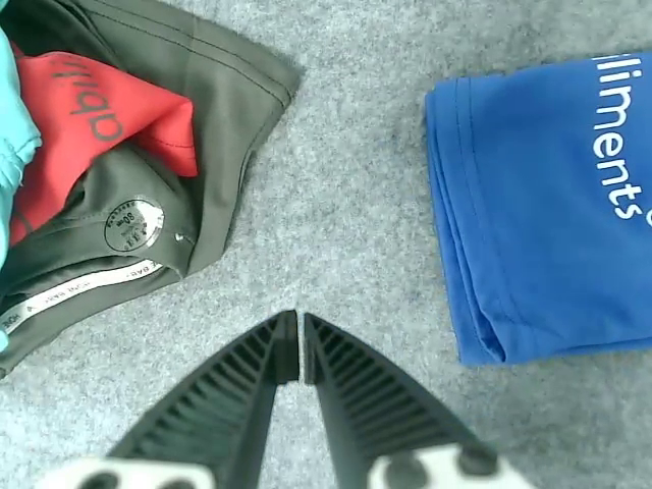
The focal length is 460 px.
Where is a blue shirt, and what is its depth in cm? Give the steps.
Pixel: (551, 204)
Edge pixels: (535, 67), (567, 353)
Size in pixels = √((567 - 535)² + (353 - 67)²) = 288 px
Real size ≈ 13.8 cm
Depth = focal length · real size / size in pixels = 460 · 13.8 / 288 = 22.0 cm
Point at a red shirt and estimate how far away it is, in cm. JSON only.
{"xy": [111, 122], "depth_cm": 19.8}
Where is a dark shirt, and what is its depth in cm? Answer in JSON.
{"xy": [204, 113], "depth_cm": 24.4}
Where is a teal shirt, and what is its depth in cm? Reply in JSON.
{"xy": [15, 132], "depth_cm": 17.9}
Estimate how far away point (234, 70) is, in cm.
23.6
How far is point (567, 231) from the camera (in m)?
0.23
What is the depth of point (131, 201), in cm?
21.7
